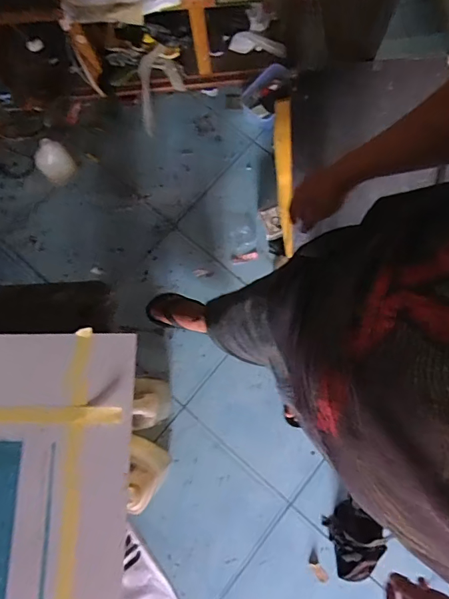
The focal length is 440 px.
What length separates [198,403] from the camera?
51.12 inches

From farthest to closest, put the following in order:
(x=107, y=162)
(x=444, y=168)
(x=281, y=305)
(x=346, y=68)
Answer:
(x=107, y=162)
(x=346, y=68)
(x=281, y=305)
(x=444, y=168)

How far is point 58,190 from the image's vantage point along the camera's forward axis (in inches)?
55.14

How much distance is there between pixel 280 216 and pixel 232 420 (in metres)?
0.619

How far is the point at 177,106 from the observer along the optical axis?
1.493 metres

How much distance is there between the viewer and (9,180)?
55.02 inches

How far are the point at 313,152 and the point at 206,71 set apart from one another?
0.547m

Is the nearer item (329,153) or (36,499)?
(36,499)

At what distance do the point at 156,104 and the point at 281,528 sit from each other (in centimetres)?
137.9

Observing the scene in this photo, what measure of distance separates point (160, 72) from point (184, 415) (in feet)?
3.621

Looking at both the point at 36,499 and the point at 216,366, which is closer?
the point at 36,499

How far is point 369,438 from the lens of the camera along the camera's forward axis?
0.944ft

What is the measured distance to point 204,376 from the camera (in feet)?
4.249

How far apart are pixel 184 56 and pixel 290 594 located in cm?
161.9

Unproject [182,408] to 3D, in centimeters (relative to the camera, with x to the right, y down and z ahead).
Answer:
(-11.7, 30.6, 130.9)

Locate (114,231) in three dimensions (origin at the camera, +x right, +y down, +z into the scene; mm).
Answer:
(-345, -221, 1393)

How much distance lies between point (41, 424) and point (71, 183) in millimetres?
991

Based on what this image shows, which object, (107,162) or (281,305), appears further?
(107,162)

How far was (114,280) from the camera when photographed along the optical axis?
140.0 centimetres

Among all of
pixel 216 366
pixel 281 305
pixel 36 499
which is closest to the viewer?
pixel 281 305

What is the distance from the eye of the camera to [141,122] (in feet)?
5.011

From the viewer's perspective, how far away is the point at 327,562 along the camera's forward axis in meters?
1.234

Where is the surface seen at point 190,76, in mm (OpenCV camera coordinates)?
(-115, -762, 1435)
